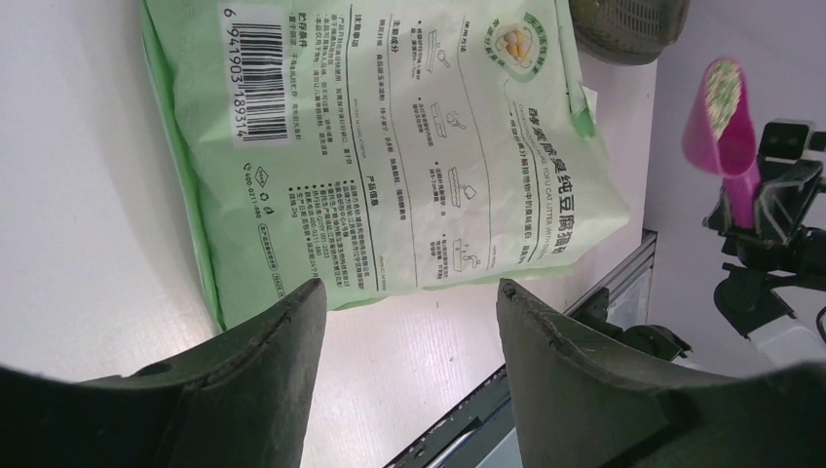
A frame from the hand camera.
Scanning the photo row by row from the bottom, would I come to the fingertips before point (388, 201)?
Yes.
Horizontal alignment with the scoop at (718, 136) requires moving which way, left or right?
Right, I think.
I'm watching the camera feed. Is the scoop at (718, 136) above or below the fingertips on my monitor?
The scoop at (718, 136) appears above the fingertips in the picture.
